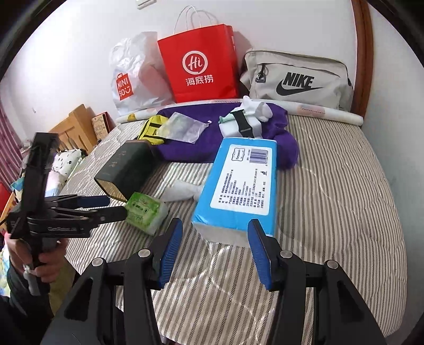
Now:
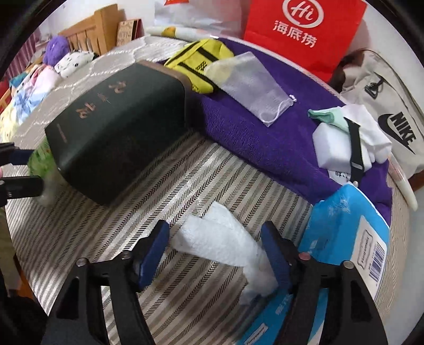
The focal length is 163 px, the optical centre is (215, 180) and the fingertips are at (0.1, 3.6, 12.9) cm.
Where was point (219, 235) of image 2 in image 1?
[181, 189]
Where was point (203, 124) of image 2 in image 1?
[163, 156]
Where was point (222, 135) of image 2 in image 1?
[173, 157]
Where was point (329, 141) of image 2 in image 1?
[223, 130]
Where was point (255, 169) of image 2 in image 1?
[192, 163]
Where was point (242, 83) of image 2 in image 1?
[176, 130]
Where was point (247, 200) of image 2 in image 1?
[191, 175]
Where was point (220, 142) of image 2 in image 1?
[173, 160]
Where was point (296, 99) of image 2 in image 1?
[211, 121]
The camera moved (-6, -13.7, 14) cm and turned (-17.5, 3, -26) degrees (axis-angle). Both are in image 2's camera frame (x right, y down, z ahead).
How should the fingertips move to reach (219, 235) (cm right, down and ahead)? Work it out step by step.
Same point in image 1: (181, 189)
Lens distortion: small
Without the rotation = (181, 189) rotated by (17.5, -3, 26) degrees = (182, 121)
Disparity in y = 121 - 235 = -114 px
Pixels from centre = 121 - 180 = -59 px
Depth = (focal length × move down - pixels from centre × move ahead) / disparity = (163 × (-13.7) - (-59) × 14) / (-114) = (-2233.1 - (-826)) / (-114) = -1407.1 / (-114) = 12.3 cm
Right of the camera ≈ 0.4 cm
Down from the camera ≈ 4.3 cm
Offset = (right, down, depth) - fingertips = (0.4, 4.3, 12.3) - (0.1, 3.6, 12.9) = (0.3, 0.7, -0.6) cm
Between the fingers? yes
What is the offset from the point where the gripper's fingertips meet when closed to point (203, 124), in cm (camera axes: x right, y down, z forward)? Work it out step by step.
Same point in image 1: (163, 156)
Lens distortion: small
Without the rotation = (163, 156) rotated by (17.5, -3, 26) degrees = (177, 75)
Disparity in y = 75 - 124 = -49 px
Pixels from centre = 75 - 180 = -105 px
Depth = (focal length × move down - pixels from centre × move ahead) / disparity = (163 × (-13.7) - (-105) × 14) / (-49) = (-2233.1 - (-1470)) / (-49) = -763.1 / (-49) = 15.6 cm
Right of the camera ≈ -1.1 cm
Down from the camera ≈ -5.6 cm
Offset = (right, down, depth) - fingertips = (-1.1, -5.6, 15.6) - (0.1, 3.6, 12.9) = (-1.2, -9.2, 2.7) cm
Between the fingers? no
